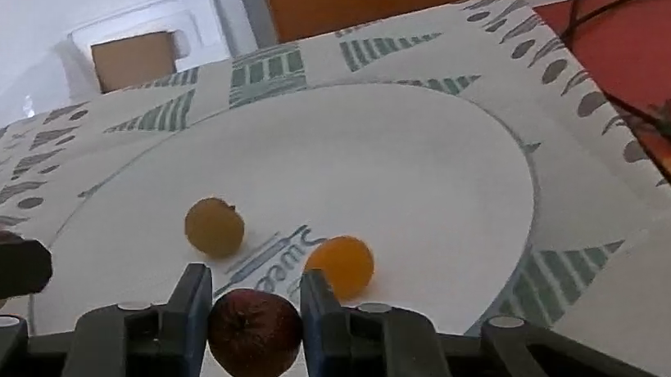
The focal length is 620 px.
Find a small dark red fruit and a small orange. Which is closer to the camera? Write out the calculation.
Small dark red fruit: pixel (253, 329), depth ≈ 11.5 cm
Small orange: pixel (345, 259), depth ≈ 22.3 cm
Comparison: 11.5 < 22.3
Closer: small dark red fruit
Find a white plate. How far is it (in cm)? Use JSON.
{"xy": [413, 171], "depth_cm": 26.5}
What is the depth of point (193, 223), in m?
0.27
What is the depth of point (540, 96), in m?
0.30
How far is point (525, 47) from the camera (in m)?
0.35
